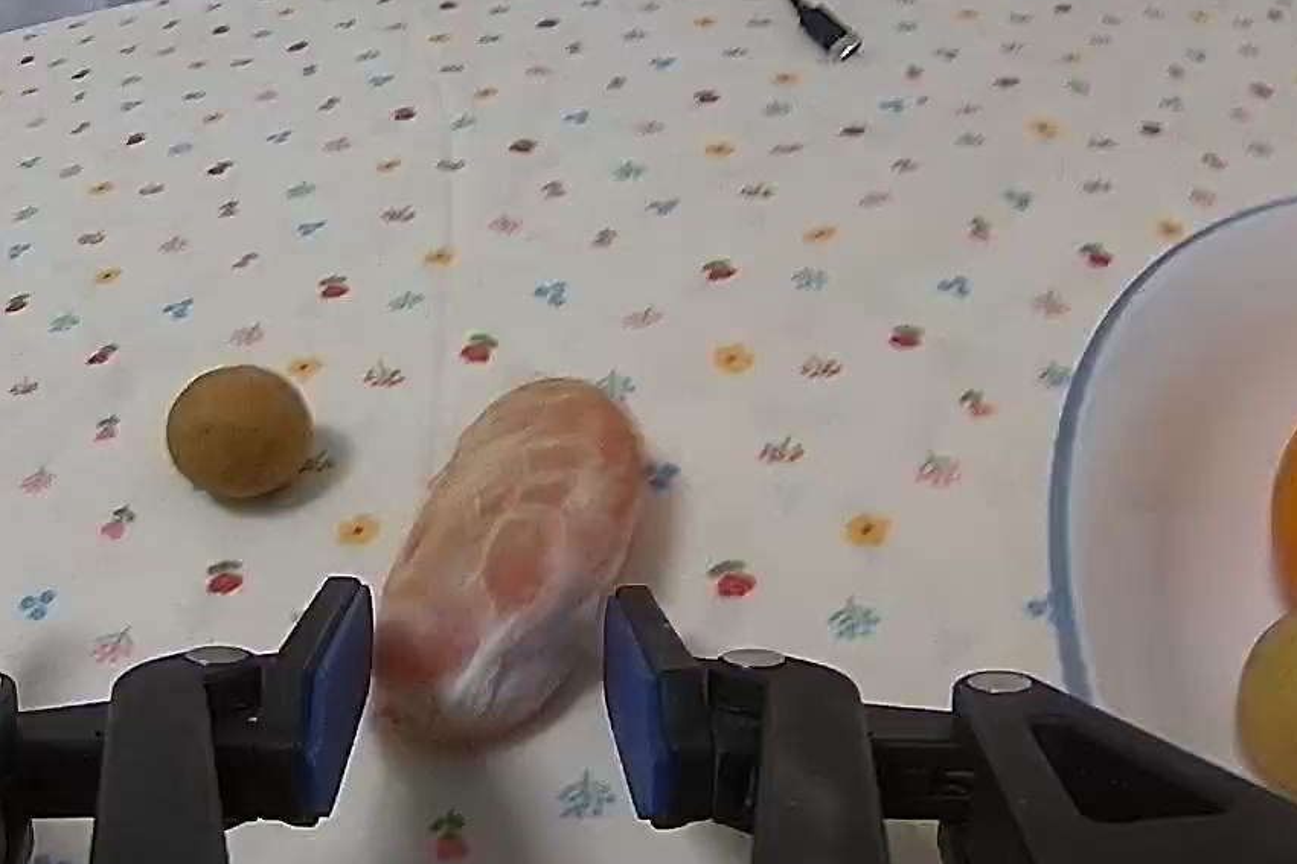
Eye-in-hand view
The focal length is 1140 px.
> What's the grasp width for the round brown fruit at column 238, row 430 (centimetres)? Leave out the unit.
2.8
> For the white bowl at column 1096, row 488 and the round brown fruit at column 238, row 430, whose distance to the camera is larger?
round brown fruit
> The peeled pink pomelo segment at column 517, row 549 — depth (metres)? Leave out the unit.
0.146
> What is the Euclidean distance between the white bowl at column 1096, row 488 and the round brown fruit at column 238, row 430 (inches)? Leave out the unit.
5.6
